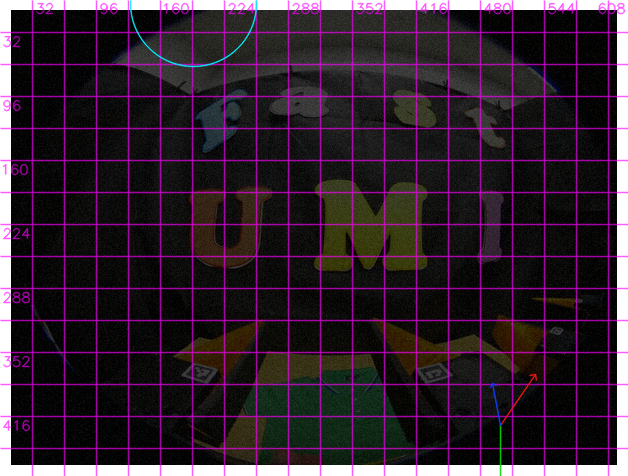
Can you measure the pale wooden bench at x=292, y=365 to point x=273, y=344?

9.9 cm.

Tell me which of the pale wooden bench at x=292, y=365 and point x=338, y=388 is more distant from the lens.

The pale wooden bench at x=292, y=365.

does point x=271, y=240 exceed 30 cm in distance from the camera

Yes.

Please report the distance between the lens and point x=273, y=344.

55.8 cm.

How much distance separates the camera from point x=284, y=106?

60.7 cm.

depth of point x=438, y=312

51.4 cm.

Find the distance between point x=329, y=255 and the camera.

55.6 cm.

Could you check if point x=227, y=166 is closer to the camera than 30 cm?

No.

